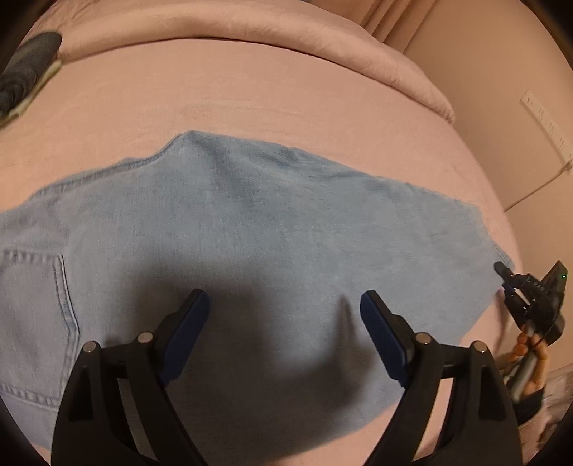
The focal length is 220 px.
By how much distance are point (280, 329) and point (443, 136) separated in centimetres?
63.3

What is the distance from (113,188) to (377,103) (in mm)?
451

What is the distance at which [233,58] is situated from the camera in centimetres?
28.1

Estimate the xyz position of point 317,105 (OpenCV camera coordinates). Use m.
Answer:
(0.043, -0.182, 0.273)

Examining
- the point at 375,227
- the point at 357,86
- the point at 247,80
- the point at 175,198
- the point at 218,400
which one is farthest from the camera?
the point at 357,86

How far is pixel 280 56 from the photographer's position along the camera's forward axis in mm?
328

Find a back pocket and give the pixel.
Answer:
(32, 287)

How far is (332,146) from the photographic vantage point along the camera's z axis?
0.237m

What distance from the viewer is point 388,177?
0.237m

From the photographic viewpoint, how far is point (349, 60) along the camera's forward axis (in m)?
0.377

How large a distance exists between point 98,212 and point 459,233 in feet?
1.358

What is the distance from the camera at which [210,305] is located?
0.405ft

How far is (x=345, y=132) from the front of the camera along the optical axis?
261mm

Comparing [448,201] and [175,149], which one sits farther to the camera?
[448,201]

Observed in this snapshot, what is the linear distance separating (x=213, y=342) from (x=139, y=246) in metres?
0.079

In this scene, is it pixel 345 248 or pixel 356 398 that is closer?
pixel 356 398

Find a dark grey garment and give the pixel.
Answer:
[25, 79]

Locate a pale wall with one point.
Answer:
(501, 90)

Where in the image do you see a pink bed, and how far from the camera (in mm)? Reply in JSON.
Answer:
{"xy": [215, 93], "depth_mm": 223}

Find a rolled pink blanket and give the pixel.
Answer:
(287, 39)

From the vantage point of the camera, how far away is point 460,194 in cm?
32.3

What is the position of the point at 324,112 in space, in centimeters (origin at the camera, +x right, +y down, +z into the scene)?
(5.3, -16.7, 26.9)
